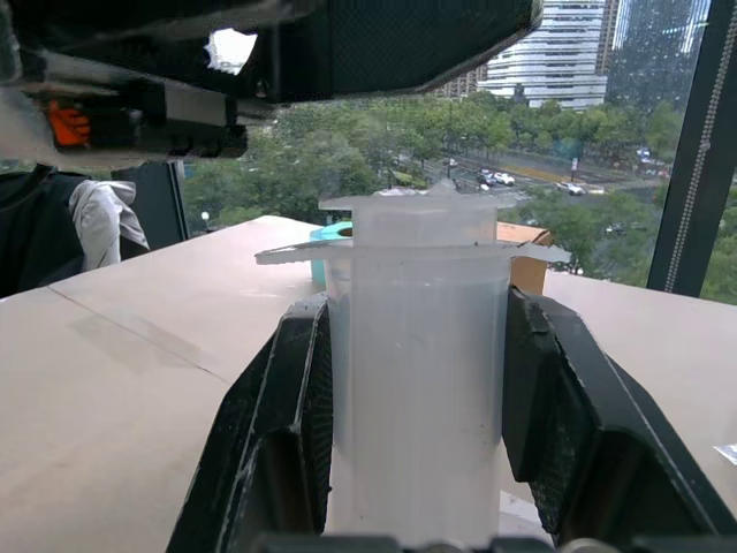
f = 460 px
Prompt: Which of the spot at (80, 477) and the spot at (107, 86) is the camera farther from? Return JSON.
Response: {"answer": "spot at (80, 477)"}

Prompt: Out of the spot at (73, 256) and the spot at (401, 298), which is closer in? Return JSON.
Response: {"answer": "spot at (401, 298)"}

Prompt: I'd like the distance from the camera to the spot at (430, 394). Answer in centimetres. Return JSON.
Response: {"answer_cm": 8.2}

